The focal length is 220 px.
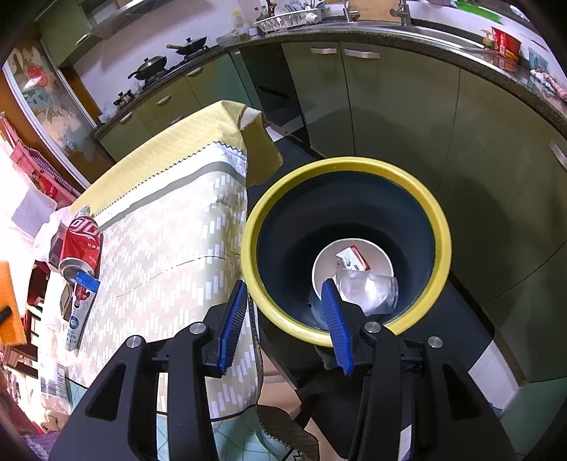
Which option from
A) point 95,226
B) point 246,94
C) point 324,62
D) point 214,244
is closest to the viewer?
point 214,244

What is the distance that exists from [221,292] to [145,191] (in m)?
0.244

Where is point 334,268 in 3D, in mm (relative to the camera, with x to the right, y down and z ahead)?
(85, 56, 339)

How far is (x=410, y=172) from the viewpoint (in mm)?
624

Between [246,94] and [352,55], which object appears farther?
[246,94]

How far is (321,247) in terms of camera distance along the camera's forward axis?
352mm

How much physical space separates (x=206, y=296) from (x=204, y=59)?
1.830 meters

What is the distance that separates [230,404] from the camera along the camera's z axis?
0.133m

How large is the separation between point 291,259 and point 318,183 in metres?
0.117

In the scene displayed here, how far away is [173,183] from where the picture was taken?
28.9cm

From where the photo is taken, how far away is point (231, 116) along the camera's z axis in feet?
1.203

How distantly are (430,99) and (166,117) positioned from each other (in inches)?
69.54

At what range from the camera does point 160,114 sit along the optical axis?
1.358 metres

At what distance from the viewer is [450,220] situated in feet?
1.793

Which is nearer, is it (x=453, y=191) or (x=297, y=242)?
(x=297, y=242)

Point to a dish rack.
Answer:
[291,17]

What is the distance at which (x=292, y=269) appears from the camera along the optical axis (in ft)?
1.047

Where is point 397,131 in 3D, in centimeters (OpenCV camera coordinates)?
(36.3, -32.3, 56.2)
